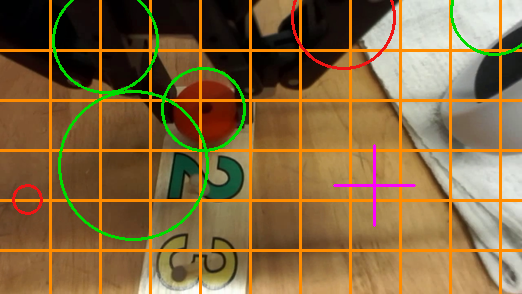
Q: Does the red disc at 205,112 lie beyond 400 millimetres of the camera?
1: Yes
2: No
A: 2
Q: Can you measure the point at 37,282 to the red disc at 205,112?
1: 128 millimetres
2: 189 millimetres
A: 1
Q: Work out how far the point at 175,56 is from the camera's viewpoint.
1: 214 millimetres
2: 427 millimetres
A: 1
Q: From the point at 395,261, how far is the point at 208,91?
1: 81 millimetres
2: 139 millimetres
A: 2
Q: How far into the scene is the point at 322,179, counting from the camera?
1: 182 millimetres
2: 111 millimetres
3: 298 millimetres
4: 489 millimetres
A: 1
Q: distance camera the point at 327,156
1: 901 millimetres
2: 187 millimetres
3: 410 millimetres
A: 2
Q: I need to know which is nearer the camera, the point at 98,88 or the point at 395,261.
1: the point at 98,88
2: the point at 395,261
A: 2
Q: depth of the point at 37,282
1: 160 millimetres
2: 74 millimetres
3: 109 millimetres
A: 1
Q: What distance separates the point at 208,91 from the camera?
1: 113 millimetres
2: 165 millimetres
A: 2
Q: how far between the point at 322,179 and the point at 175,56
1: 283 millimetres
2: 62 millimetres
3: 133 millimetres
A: 3
